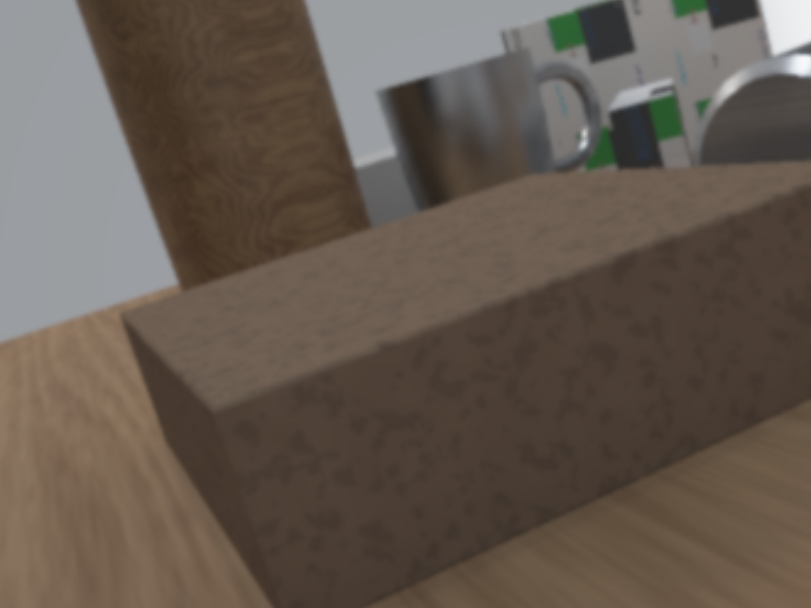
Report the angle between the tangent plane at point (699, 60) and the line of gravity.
0 degrees
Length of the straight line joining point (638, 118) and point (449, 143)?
9cm
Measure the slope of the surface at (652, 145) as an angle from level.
90 degrees
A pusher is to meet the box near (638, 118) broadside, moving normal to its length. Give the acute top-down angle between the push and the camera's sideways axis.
17 degrees
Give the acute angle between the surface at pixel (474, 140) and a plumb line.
3 degrees
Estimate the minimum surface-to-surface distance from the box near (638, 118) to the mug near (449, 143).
1cm
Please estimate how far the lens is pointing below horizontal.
11 degrees
